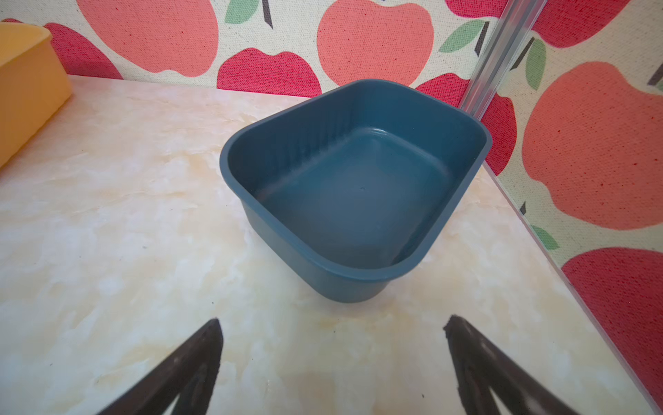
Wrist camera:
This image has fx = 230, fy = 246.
distance point (221, 63) and point (149, 255)
Use inches. Roughly is fine.
Approximately 13 inches.
how far is point (319, 344) from point (428, 276) in real life
Use inches. Roughly is fine.
Looks like 4 inches.
Give me the depth of point (428, 276). Use inches. Roughly is fine.
Depth: 8 inches.
Let me know the depth of point (336, 370). Use inches. Roughly is fine.
That's 6 inches.
